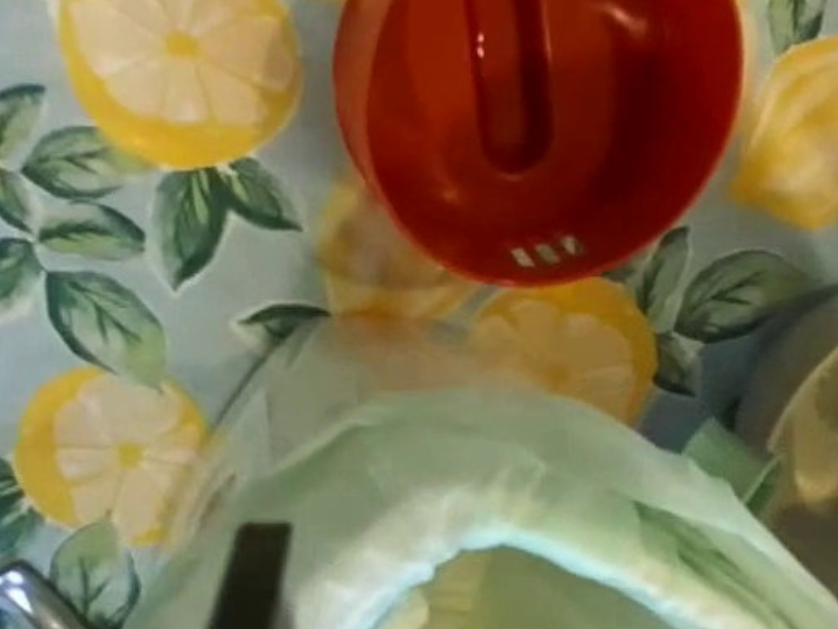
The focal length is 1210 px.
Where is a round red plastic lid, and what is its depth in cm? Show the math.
Location: (542, 84)
Edges: (336, 40), (733, 122)
Size in pixels = √((733 − 336)² + (122 − 40)²) = 405 px
Actual size ≈ 12.9 cm
Depth = focal length × actual size / size in pixels = 1210 × 12.9 / 405 = 38.5 cm
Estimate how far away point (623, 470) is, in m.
0.262
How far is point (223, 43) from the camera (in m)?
0.406
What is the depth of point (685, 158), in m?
0.394
